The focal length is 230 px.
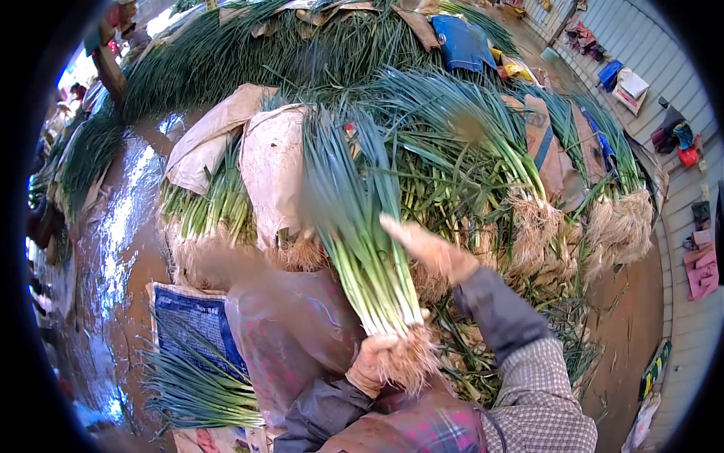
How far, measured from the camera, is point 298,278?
38.6cm

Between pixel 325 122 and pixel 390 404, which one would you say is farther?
pixel 325 122

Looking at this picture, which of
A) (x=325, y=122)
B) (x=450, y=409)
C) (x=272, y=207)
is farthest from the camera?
(x=325, y=122)

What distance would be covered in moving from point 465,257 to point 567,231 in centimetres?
52.0

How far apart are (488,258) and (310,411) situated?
1.686 feet

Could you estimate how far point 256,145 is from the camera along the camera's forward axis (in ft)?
2.02

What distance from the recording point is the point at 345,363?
14.06 inches

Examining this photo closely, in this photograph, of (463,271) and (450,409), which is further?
(463,271)

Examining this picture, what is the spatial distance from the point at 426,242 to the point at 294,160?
0.44 metres

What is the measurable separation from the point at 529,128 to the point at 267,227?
34.16 inches

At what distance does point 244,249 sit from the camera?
1.939 ft

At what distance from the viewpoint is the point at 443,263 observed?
372 mm

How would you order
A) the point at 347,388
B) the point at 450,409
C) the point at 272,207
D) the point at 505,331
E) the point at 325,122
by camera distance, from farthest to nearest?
the point at 325,122, the point at 272,207, the point at 347,388, the point at 505,331, the point at 450,409

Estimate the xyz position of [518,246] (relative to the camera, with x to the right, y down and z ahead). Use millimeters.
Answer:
(349, 29, 513)

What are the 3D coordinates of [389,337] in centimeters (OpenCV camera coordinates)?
(1.5, 14.8, 31.4)

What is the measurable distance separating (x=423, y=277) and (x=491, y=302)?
229 millimetres

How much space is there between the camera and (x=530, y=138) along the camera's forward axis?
0.60 meters

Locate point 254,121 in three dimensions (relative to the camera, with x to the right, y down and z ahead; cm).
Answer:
(-44.4, -40.4, 66.7)

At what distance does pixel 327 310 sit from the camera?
0.38 m

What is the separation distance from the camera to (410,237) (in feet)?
1.26

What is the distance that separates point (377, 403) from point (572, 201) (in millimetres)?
740

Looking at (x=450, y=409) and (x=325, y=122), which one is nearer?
(x=450, y=409)

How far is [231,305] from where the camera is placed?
319 mm
